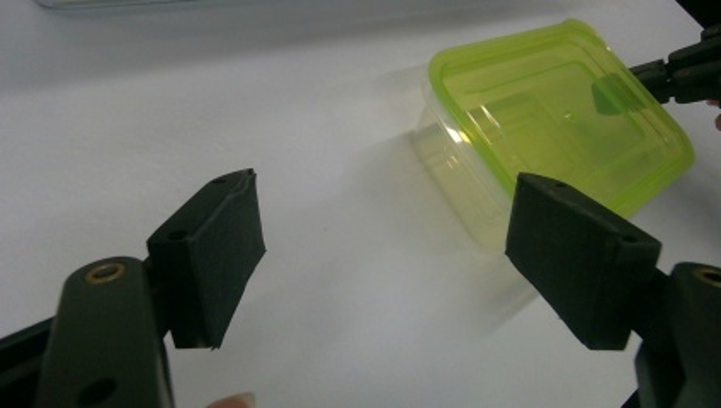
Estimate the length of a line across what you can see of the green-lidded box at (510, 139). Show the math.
Real size ≈ 14.4 cm
Edge pixels: (423, 160), (658, 104)
Size in the image = sqrt((658 - 423)^2 + (160 - 104)^2) = 242 px
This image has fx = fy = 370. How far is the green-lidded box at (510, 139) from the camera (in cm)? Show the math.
Distance from the camera = focal length * real size / size in the image = 370 * 14.4 / 242 = 22.0 cm
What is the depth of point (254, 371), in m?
0.137
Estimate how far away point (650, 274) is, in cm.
7.5
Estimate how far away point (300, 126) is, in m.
0.192
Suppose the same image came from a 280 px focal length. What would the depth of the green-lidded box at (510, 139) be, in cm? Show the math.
Distance from the camera = focal length * real size / size in the image = 280 * 14.4 / 242 = 16.7 cm
